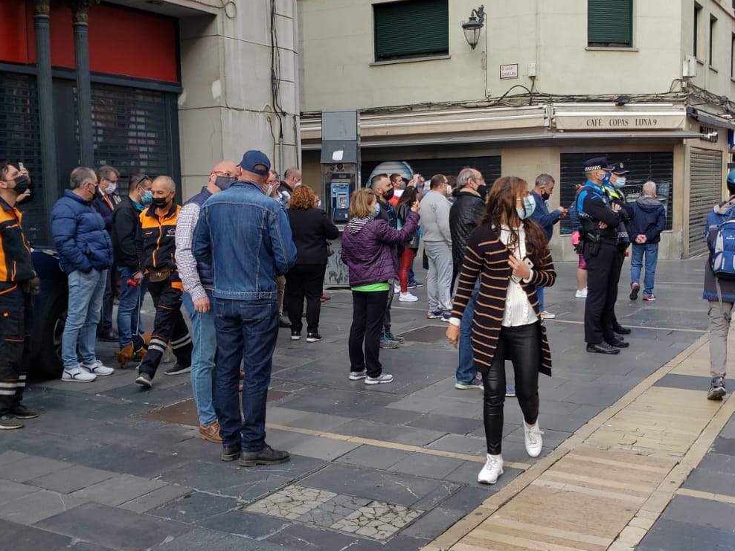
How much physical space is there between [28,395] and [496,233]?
430cm

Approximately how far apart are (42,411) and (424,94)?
52.5 feet

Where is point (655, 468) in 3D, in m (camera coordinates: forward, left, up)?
(5.26, -1.74, -1.17)

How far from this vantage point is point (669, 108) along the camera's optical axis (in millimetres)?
20636

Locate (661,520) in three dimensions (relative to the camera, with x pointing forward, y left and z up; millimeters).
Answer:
(4451, -1500, -1252)

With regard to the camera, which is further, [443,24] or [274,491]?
[443,24]

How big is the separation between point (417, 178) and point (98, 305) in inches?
215

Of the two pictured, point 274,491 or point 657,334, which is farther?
point 657,334

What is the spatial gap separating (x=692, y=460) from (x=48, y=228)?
29.1 feet

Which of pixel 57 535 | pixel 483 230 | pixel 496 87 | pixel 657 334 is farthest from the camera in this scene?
pixel 496 87

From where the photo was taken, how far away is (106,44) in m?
12.2

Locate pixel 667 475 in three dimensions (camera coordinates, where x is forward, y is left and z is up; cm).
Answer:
(514, -177, -118)

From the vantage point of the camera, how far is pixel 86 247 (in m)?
7.41

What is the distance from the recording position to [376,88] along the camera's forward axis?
21.6m

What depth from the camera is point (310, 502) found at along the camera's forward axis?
4.71 m

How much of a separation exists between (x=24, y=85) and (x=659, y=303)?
9.31 meters

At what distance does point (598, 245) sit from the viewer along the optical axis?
8.69 meters

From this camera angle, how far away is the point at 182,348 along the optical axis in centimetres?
797

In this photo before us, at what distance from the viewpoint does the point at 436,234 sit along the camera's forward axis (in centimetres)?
1024

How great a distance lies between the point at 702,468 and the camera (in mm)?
5269

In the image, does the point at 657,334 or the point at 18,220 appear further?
the point at 657,334

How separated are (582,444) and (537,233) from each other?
1.52 m

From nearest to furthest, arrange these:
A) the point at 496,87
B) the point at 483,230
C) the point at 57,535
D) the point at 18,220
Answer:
the point at 57,535
the point at 483,230
the point at 18,220
the point at 496,87
